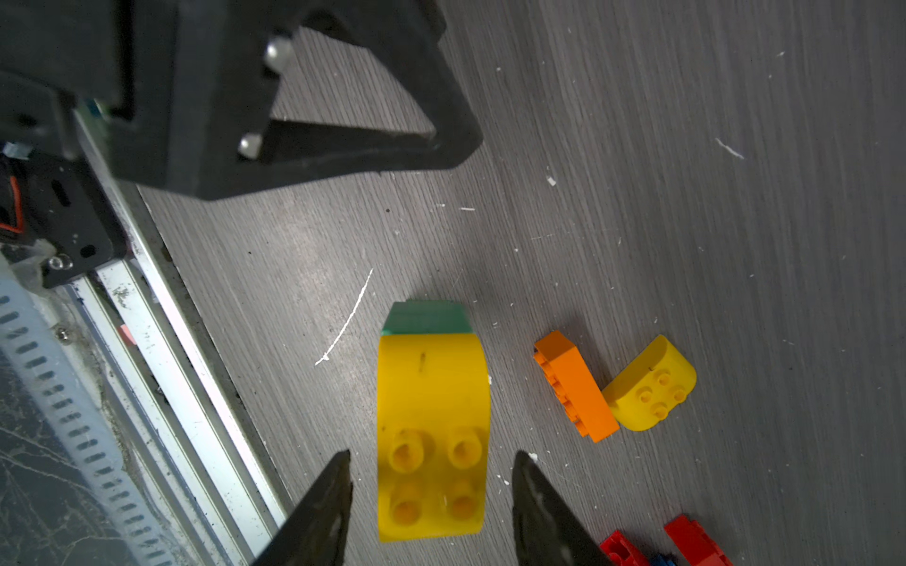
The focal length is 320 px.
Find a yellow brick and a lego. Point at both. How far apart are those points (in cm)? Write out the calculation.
Yellow brick: pixel (432, 368), depth ≈ 9.2 cm
Lego: pixel (656, 382), depth ≈ 21.0 cm
Gap across the image ≈ 15.1 cm
Depth gap = 21.0 − 9.2 = 11.8 cm
Distance = √(gap across the image² + depth gap²) = √(15.1² + 11.8²) = 19.2 cm
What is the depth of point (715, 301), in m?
0.222
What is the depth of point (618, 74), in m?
0.196
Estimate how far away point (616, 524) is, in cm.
25.4
